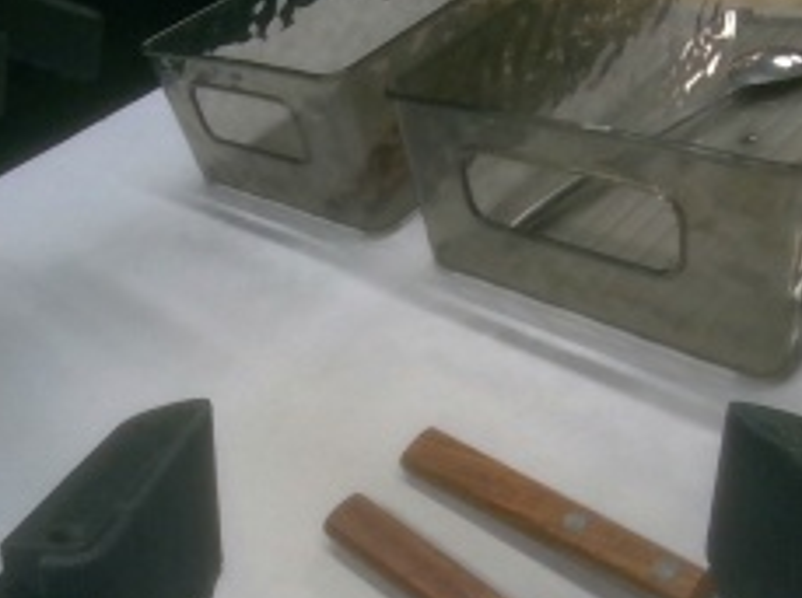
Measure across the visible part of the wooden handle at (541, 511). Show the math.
Real size: about 9.5 cm
Edge pixels: (412, 444), (704, 597)
Size in the image = sqrt((704 - 412)^2 + (597 - 444)^2) = 330 px
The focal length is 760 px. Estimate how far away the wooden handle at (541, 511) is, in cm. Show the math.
Depth = focal length * real size / size in the image = 760 * 9.5 / 330 = 21.9 cm
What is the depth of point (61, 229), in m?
0.430
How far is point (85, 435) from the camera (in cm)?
29.7
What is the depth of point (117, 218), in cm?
42.3
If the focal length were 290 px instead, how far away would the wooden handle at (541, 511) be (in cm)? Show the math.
Depth = focal length * real size / size in the image = 290 * 9.5 / 330 = 8.3 cm
